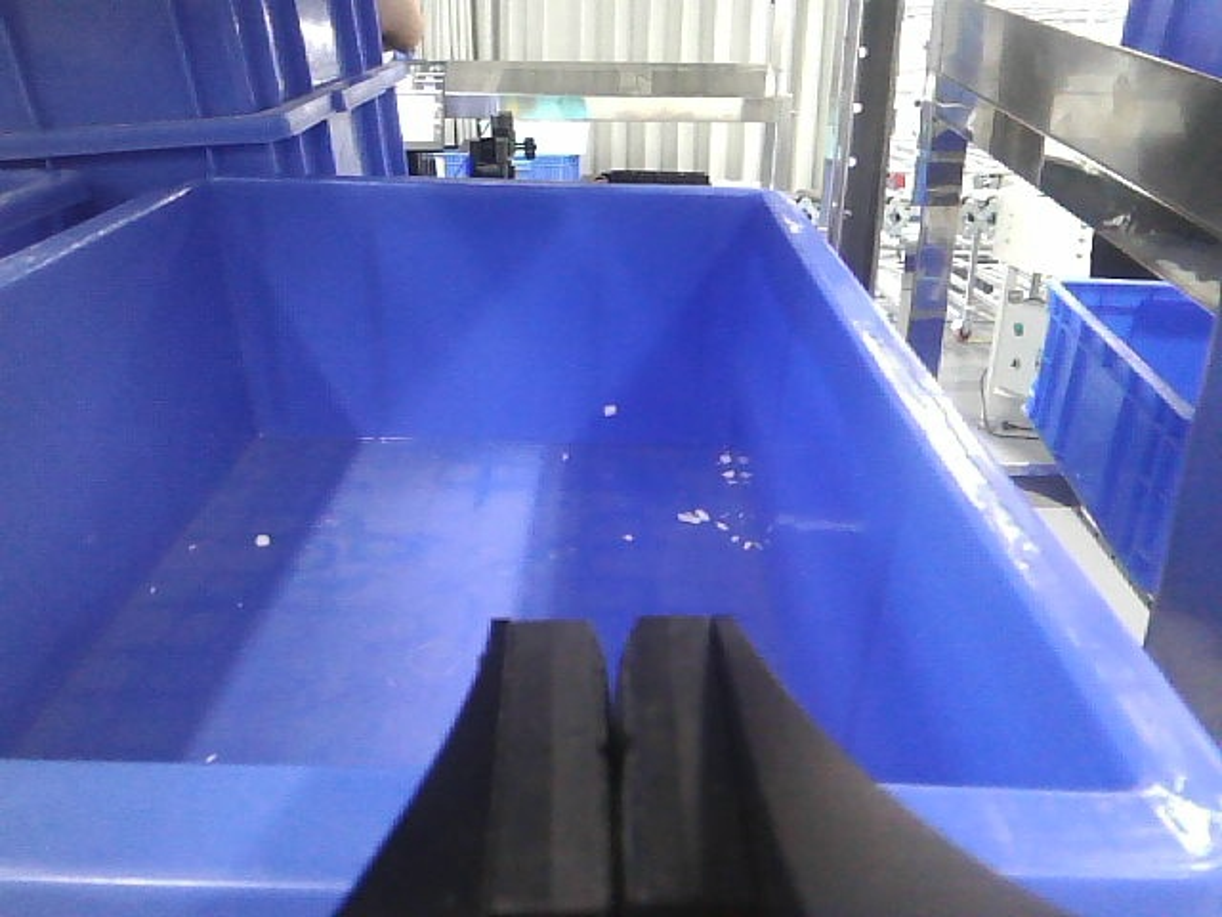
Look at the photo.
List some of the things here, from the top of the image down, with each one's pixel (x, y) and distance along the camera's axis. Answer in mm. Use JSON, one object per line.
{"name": "blue plastic bin", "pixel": [130, 96], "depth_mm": 555}
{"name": "blue plastic bin", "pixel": [1117, 386], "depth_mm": 849}
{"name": "blue plastic bin", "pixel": [279, 459], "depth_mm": 575}

